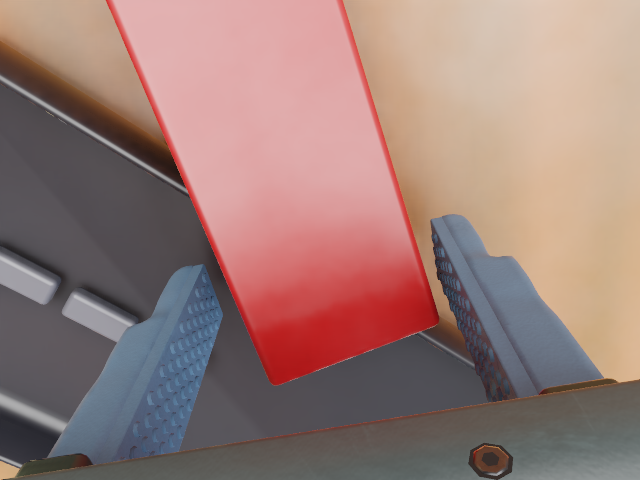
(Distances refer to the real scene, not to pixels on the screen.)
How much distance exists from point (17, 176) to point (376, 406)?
157 mm

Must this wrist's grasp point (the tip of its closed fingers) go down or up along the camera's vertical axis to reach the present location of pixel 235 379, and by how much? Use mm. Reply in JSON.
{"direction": "down", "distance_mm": 47}

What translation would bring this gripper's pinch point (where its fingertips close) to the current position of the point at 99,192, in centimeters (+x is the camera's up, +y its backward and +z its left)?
(2.5, -0.9, 7.3)

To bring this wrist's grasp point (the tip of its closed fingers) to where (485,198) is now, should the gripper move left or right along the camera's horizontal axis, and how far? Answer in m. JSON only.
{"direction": "right", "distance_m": 0.055}

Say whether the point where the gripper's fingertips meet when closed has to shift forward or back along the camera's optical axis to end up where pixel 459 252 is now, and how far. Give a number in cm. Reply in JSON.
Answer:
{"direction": "back", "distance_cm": 2.9}

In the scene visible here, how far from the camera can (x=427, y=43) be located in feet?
0.473

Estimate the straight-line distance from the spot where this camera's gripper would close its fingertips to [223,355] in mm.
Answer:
65

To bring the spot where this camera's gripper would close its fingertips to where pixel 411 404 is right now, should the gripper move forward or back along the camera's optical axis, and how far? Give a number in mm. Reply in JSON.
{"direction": "forward", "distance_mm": 49}

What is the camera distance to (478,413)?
61mm

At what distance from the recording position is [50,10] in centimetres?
14.1

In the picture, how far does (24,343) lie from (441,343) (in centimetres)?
15.7

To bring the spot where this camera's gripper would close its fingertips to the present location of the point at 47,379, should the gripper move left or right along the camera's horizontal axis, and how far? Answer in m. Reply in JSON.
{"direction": "left", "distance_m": 0.110}

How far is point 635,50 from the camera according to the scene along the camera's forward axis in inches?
5.70

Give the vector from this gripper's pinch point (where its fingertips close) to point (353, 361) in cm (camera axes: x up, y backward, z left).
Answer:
(-3.9, -4.0, -1.3)

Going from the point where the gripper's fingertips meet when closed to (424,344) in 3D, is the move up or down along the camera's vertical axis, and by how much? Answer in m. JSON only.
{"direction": "down", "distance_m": 0.031}

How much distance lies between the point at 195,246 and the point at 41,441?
0.362 feet

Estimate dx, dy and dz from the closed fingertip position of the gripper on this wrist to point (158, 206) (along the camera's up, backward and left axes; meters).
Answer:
(0.020, -0.011, 0.054)

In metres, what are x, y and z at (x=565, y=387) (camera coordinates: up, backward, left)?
(-0.023, -0.076, -0.038)

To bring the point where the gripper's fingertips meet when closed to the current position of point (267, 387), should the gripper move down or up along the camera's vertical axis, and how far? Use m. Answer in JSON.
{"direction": "down", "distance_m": 0.051}

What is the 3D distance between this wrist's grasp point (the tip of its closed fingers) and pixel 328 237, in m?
0.042
